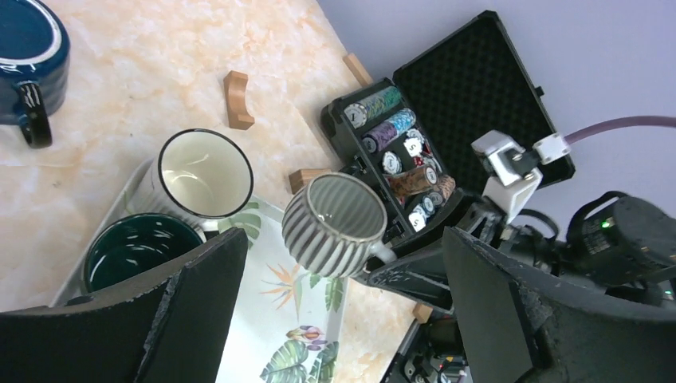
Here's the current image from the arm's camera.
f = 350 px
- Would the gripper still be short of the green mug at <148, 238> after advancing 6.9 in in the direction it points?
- No.
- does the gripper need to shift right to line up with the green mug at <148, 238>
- No.
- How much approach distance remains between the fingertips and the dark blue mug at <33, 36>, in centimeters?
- 18.6 cm.
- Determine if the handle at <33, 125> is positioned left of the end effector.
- Yes.
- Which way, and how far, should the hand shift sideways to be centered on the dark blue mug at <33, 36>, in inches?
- Left by 9.7 in.
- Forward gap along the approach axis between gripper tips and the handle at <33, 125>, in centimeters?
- 14.1 cm.
